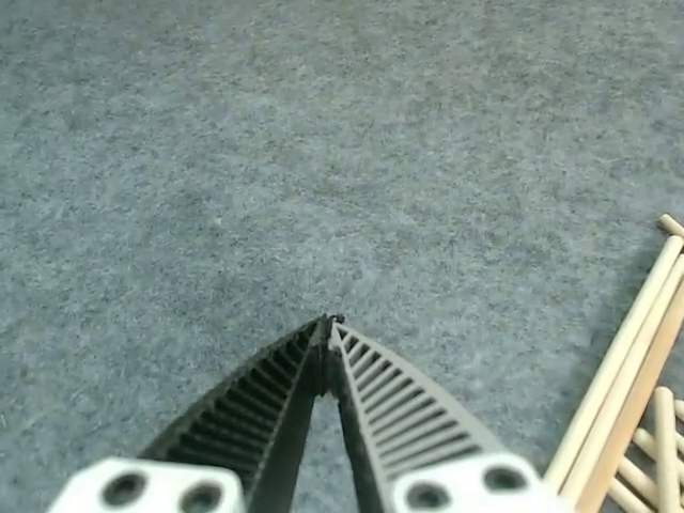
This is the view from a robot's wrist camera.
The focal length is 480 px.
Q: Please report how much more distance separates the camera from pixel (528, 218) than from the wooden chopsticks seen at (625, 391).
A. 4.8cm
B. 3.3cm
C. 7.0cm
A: A
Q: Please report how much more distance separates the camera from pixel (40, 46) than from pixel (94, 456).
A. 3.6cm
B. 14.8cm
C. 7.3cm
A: B
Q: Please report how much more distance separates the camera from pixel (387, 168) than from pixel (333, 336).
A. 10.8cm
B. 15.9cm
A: A
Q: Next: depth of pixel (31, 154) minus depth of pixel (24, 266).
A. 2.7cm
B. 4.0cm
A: B
